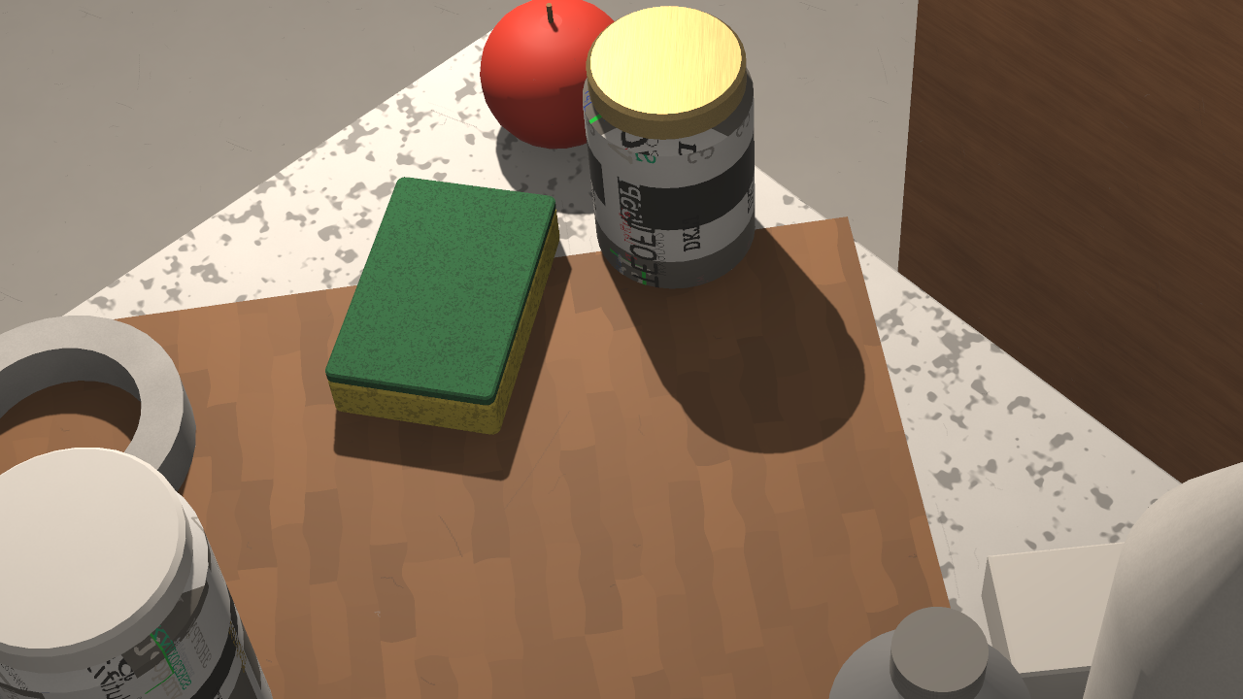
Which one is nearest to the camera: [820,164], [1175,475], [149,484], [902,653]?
[902,653]

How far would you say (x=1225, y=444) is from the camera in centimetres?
136.5

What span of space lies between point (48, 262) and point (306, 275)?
1.057 m

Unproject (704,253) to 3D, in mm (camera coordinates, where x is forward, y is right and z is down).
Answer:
(900, 36, -42)

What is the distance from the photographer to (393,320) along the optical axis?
2.905 ft

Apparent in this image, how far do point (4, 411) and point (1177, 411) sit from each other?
805mm

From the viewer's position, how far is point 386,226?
918 millimetres

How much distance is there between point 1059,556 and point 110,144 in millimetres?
1416

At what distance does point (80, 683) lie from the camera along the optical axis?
676 millimetres

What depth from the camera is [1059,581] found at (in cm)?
78.5

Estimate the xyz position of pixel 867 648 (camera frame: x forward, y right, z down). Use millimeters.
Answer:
(687, 82, 99)

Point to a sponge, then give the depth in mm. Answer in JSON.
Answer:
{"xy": [445, 305], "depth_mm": 889}

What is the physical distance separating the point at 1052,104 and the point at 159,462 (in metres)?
0.668

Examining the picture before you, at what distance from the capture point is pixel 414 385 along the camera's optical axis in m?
0.864

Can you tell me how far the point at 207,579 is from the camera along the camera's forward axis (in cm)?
70.1

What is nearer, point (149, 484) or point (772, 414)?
point (149, 484)

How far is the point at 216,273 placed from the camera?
3.100 feet

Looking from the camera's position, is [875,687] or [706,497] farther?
[706,497]
